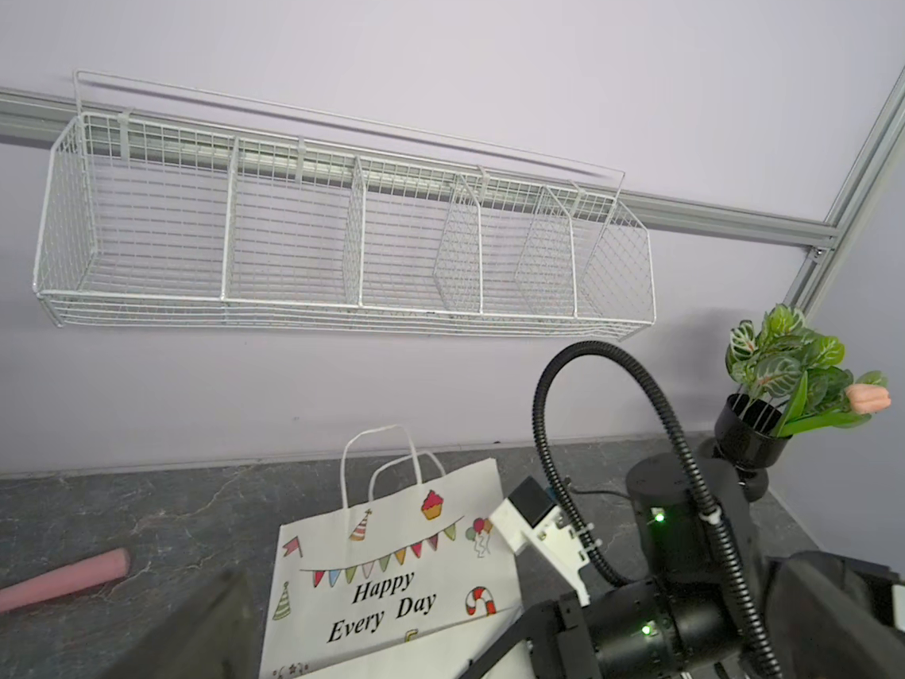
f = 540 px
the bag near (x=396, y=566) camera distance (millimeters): 458
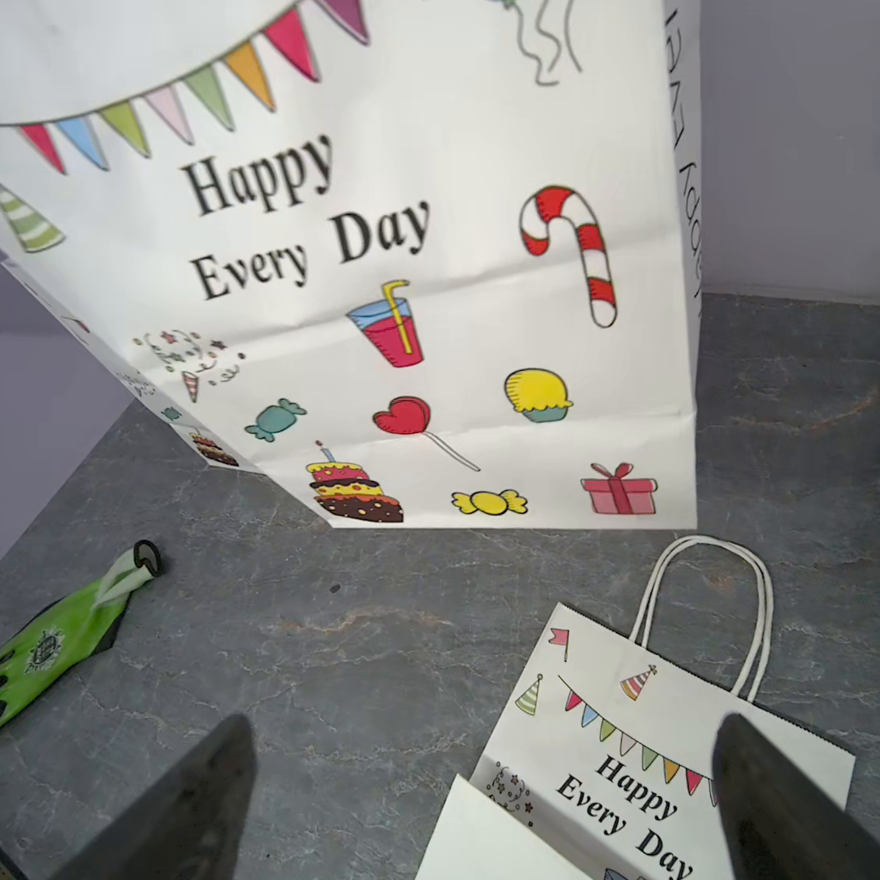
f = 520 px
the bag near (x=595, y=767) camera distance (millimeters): 361
